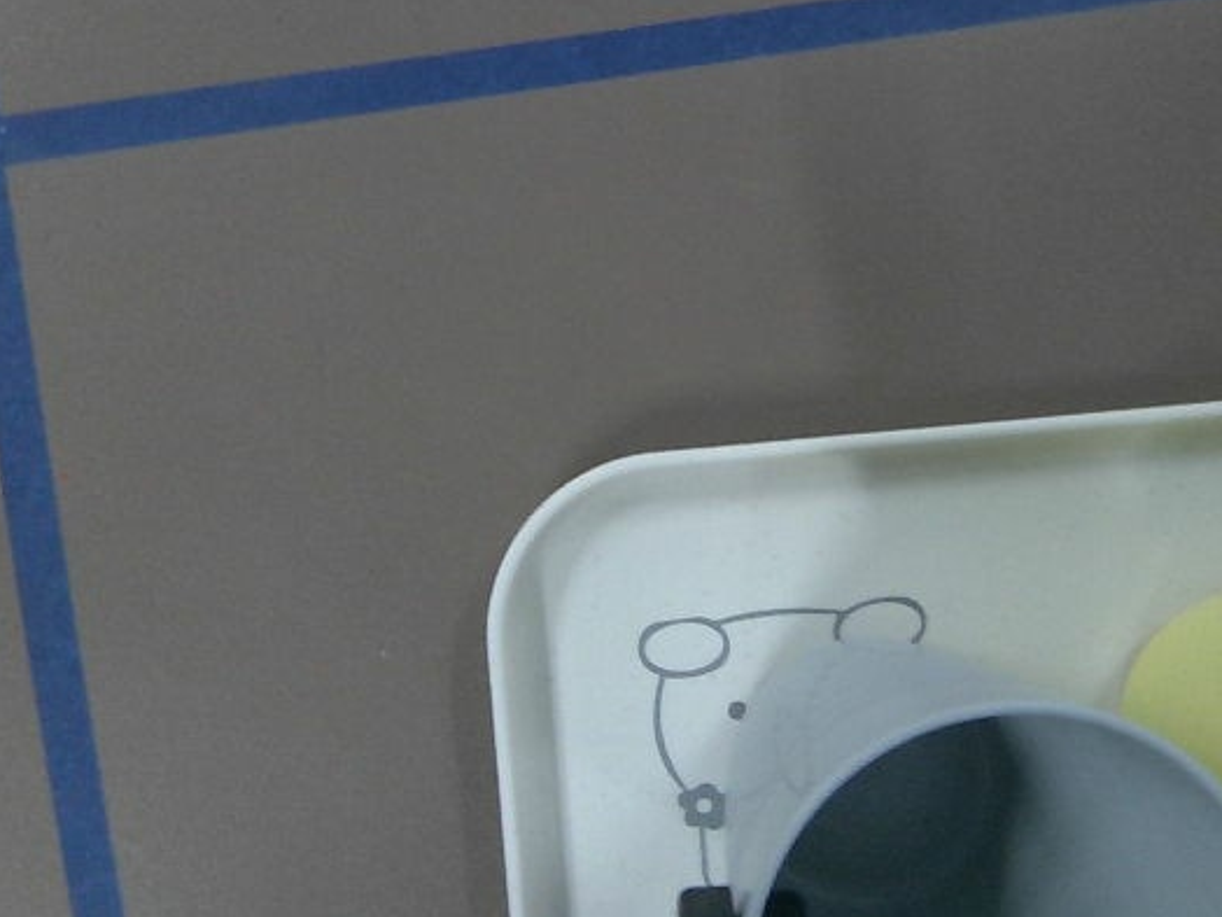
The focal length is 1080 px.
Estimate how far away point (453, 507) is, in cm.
22.3
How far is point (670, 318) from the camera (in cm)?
22.7
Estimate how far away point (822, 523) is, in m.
0.227
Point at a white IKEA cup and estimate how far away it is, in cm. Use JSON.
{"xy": [910, 785], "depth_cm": 22.2}
